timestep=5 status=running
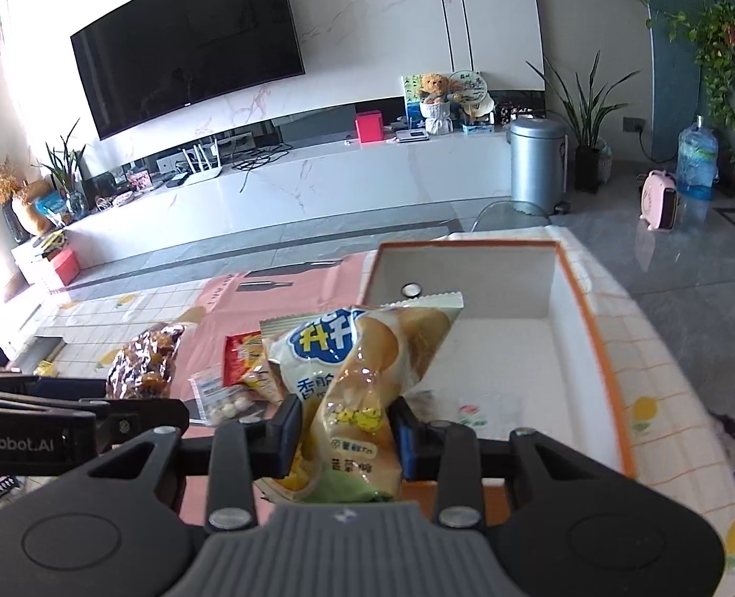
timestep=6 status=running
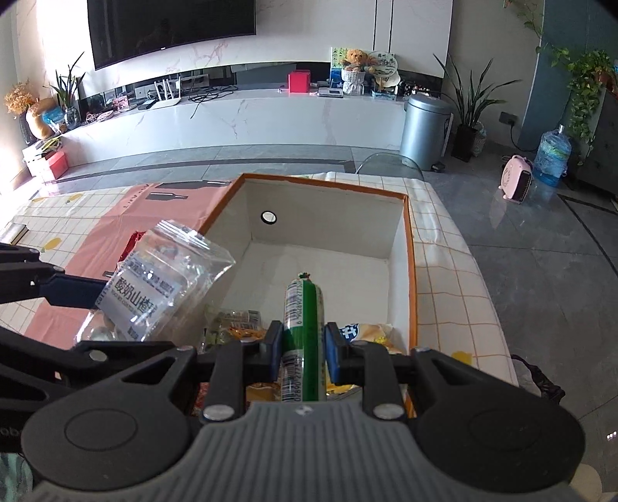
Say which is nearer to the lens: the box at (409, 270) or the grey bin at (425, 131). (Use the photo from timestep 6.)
box
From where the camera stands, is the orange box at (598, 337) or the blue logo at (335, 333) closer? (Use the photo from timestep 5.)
blue logo
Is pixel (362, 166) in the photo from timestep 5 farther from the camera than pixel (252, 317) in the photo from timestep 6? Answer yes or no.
Yes
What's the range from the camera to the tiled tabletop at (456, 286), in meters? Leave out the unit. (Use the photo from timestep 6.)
0.38
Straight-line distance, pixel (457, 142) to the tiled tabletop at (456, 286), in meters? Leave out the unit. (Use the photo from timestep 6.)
1.64
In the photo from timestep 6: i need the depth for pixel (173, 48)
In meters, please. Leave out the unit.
1.35
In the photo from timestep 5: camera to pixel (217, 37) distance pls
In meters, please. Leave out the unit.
1.42
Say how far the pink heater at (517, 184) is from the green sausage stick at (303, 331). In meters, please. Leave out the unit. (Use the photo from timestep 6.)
1.64
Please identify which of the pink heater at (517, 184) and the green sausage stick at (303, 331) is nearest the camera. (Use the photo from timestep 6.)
green sausage stick
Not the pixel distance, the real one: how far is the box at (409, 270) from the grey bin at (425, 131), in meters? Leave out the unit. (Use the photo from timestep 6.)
1.38
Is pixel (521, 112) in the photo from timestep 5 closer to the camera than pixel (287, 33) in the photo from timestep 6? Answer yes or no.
No
